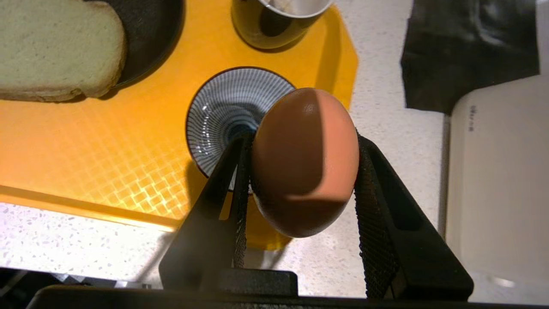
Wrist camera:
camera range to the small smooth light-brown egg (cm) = 9.9
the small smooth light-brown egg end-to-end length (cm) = 6.1
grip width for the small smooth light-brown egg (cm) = 4.2
